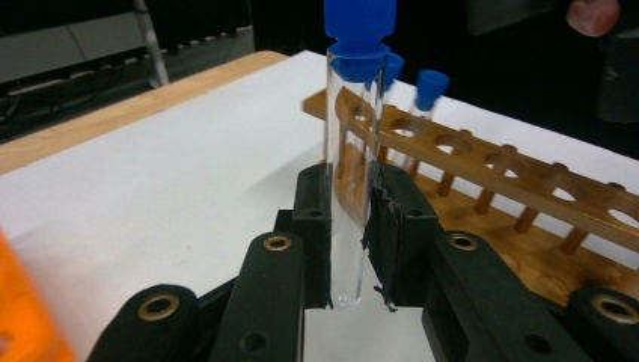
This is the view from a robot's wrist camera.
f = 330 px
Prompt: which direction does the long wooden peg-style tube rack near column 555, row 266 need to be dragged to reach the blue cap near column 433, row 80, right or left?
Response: left

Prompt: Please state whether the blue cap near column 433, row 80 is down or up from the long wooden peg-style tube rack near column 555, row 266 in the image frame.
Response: up

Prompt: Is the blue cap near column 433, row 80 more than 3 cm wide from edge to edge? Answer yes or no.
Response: no

